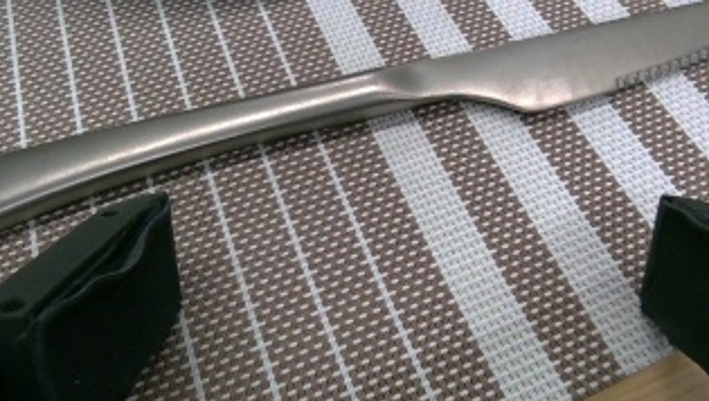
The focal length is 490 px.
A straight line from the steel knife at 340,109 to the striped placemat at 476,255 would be 1.7 inches long.
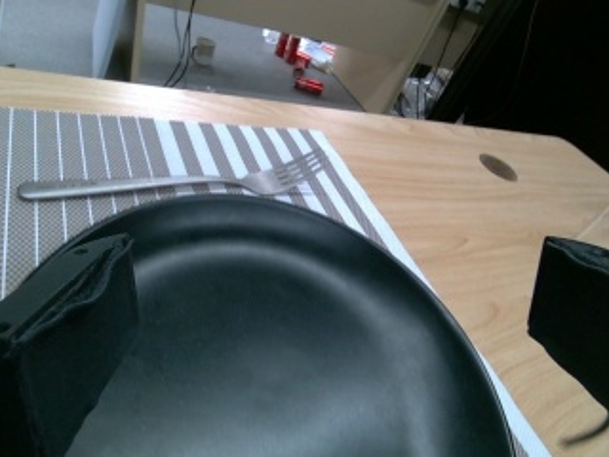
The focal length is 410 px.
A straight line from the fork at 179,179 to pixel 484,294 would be 8.8 inches long.
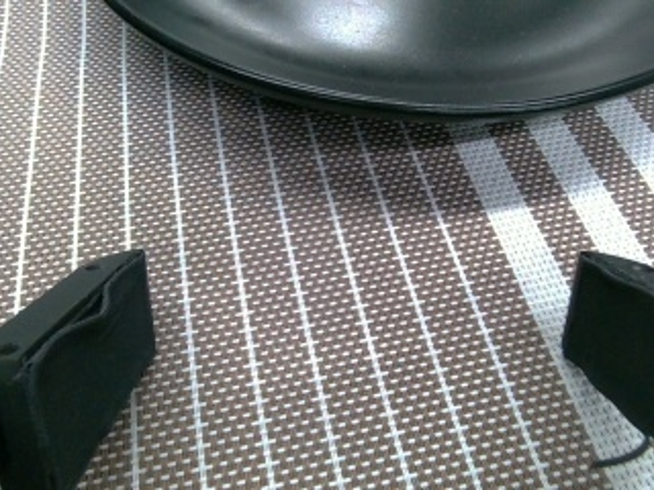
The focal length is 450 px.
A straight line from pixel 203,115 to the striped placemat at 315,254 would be 2.2 inches long.
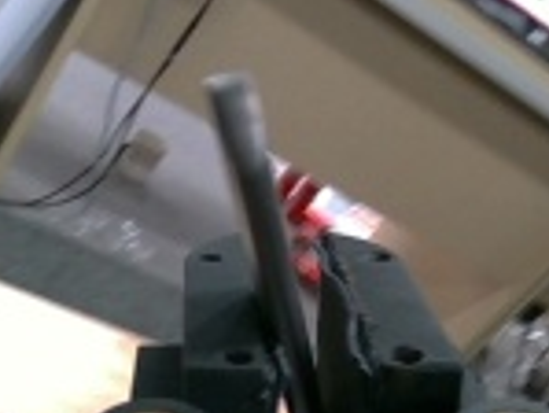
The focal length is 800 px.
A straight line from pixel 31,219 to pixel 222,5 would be 20.8 inches long.
